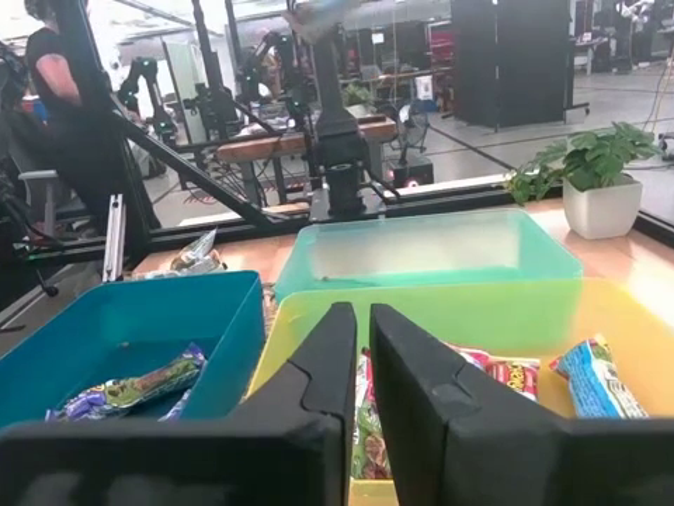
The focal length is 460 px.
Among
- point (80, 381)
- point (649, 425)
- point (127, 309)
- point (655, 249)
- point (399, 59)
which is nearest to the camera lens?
point (649, 425)

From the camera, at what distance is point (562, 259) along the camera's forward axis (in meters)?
0.400

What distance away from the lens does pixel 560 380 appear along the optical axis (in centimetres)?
33.7

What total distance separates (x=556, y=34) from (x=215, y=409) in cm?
467.6

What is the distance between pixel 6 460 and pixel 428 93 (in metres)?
4.545

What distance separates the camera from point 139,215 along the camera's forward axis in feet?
2.473

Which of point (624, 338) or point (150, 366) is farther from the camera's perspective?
point (150, 366)

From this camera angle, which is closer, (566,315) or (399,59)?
(566,315)

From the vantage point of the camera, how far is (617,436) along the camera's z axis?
0.035 metres

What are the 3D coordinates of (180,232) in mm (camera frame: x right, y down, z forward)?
(-277, -36, 798)

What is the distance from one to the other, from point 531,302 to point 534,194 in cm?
29.1

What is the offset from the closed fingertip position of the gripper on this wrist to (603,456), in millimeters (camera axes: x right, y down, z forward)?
(12, -4, -75)

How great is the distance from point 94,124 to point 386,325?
75.0cm

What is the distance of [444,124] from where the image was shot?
14.406 feet

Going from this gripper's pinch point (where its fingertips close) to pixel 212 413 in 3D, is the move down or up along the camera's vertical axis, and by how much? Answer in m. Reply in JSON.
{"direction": "down", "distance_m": 0.087}

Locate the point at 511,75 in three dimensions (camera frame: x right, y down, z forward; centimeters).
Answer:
(159.0, -161.9, 417.2)

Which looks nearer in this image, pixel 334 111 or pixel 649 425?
pixel 649 425

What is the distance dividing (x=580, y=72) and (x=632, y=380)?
4760 mm

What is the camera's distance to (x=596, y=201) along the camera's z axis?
538 millimetres

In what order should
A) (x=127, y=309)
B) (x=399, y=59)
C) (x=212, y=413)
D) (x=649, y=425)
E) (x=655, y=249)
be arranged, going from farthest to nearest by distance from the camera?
(x=399, y=59) > (x=655, y=249) > (x=127, y=309) > (x=212, y=413) > (x=649, y=425)

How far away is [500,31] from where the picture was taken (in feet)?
13.339

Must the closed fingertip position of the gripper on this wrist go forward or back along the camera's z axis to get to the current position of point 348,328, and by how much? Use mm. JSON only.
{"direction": "back", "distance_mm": 22}

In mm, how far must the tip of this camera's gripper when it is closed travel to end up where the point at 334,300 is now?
255

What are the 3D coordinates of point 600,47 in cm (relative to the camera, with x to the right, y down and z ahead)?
(236.2, -184.8, 411.5)

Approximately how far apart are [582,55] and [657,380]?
481.0 centimetres

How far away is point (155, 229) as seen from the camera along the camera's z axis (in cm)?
79.7

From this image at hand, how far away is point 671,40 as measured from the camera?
12.383ft
